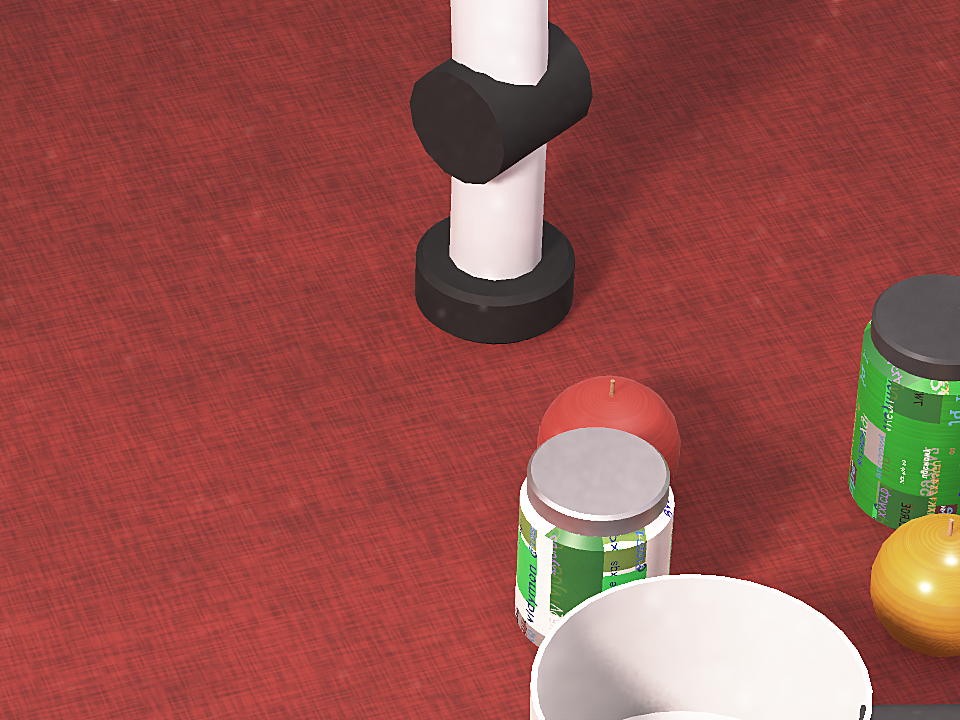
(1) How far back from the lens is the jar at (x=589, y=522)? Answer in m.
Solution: 2.31 meters
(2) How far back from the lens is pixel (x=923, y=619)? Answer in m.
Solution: 2.35 meters
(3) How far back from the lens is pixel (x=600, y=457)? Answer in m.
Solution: 2.35 meters
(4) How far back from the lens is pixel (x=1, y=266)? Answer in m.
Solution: 2.63 meters
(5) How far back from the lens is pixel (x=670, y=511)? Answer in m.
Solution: 2.34 meters
